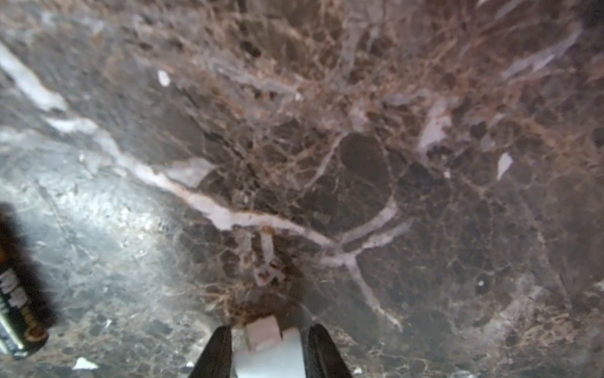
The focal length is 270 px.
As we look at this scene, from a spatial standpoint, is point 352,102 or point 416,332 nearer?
point 352,102

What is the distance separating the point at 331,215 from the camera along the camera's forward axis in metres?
0.093

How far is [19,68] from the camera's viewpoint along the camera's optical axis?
5.7 centimetres

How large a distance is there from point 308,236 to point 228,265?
0.029 meters

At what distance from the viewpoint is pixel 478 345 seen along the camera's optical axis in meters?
0.137

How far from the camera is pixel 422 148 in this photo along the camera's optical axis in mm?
92

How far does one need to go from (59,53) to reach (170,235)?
53 millimetres

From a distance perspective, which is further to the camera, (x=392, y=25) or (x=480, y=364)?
(x=480, y=364)

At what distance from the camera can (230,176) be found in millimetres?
80

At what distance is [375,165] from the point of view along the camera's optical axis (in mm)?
90

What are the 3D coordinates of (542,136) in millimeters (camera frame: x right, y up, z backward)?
(78, 16, -100)

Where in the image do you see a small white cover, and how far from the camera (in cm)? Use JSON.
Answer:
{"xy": [273, 376], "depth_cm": 10.4}

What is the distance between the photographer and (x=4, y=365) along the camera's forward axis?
0.085 meters

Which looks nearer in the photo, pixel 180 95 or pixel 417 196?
pixel 180 95

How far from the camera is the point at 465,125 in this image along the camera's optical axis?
9.2 centimetres

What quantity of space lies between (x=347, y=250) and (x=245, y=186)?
0.043m

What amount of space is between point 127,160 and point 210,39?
0.039 m

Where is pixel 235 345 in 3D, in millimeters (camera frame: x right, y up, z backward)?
(-27, -57, -104)
